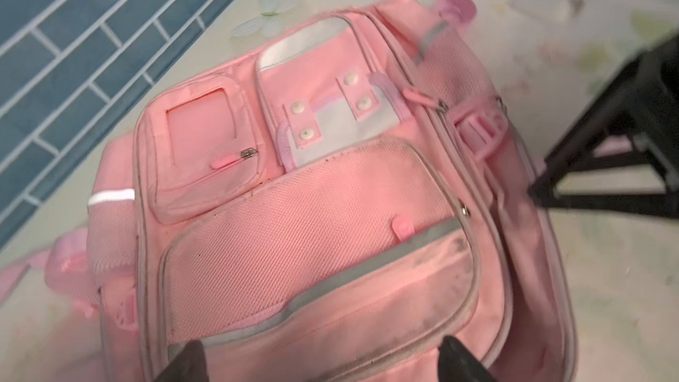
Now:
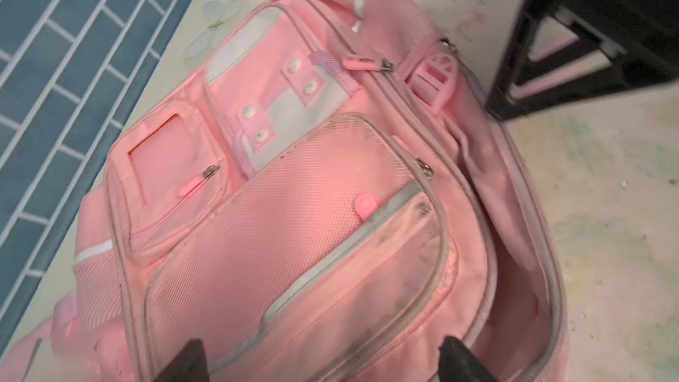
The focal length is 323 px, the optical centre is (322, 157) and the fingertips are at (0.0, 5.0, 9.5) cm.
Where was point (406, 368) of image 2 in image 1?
out of view
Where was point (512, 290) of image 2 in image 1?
[520, 338]
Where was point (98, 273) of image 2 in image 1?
[115, 219]
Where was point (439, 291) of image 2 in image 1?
[460, 322]
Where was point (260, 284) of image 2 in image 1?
[290, 271]
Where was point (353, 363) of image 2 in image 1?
[377, 366]
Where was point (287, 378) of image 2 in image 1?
[307, 364]
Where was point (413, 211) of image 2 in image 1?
[450, 245]
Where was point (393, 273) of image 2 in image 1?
[423, 295]
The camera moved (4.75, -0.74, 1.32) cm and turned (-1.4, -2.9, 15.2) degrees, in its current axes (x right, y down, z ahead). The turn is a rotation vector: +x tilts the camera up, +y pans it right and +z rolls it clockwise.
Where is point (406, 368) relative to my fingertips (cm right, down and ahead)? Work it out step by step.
Same point in image 1: out of view, so can't triangulate
Depth ≈ 16.0 cm
Right of the camera ≈ 4.1 cm
Down from the camera ≈ 9.7 cm
From the fingertips = (right, down, depth) - fingertips = (4.1, 9.7, 16.0) - (0.0, 5.0, 9.5) = (4.1, 4.7, 6.5) cm
Between the fingers? no
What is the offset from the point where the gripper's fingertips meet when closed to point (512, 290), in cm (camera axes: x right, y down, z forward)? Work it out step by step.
Same point in image 1: (520, 338)
Lens distortion: small
Corrected for the turn = (520, 338) rotated by (1.4, 2.9, -15.2) degrees = (582, 273)
Parallax in x = 582 - 512 = 70 px
Pixels from centre = 582 - 322 = 260 px
Depth = (focal length × move right - pixels from centre × move ahead) / parallax = (323 × 4.75 - 260 × 1.32) / 70 = (1534.25 - 343.2) / 70 = 1191.05 / 70 = 17.0 cm
Right of the camera ≈ 10.0 cm
Down from the camera ≈ 6.5 cm
From the fingertips = (right, down, depth) - fingertips = (10.0, 6.5, 17.0) - (0.0, 5.0, 9.5) = (10.0, 1.5, 7.5) cm
Between the fingers? no
